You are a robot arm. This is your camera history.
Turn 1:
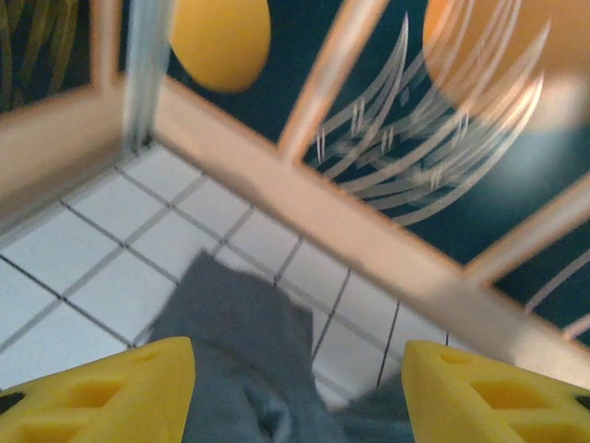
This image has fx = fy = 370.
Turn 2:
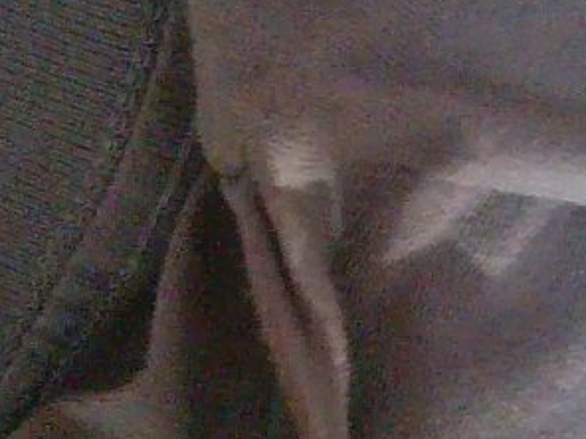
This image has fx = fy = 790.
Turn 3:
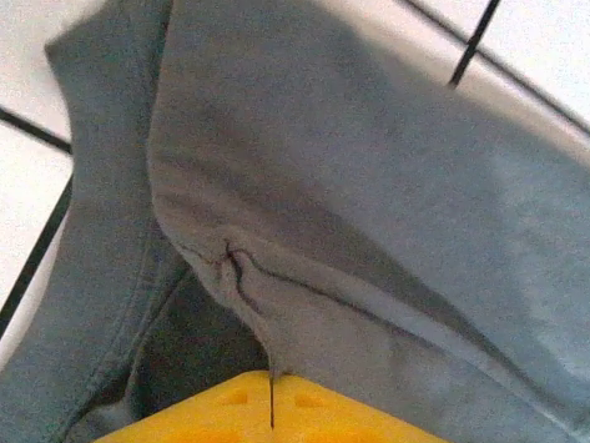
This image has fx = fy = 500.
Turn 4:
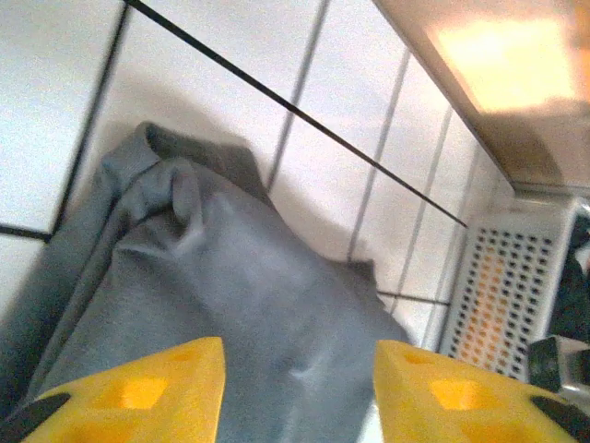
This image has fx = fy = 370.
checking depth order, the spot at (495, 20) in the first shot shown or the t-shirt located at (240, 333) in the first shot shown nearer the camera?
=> The spot at (495, 20) in the first shot shown
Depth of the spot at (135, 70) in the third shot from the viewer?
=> 14.5cm
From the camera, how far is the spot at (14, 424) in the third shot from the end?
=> 8.8cm
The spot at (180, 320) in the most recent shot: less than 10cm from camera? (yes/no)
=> No
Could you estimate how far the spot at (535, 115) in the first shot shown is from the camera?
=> 41.0cm
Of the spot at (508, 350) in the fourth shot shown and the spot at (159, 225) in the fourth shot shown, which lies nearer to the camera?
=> The spot at (159, 225) in the fourth shot shown
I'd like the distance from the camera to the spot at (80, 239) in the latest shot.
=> 14.7cm
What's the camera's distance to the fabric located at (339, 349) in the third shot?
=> 16.6cm
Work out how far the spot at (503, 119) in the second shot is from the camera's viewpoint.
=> 8.8cm
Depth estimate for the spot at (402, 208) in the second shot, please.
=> 9.0cm
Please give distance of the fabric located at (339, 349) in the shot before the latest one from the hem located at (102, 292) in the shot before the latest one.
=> 7.9cm
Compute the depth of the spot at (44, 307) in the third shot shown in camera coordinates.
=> 14.6cm
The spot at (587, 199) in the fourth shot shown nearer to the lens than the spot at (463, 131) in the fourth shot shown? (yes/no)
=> No
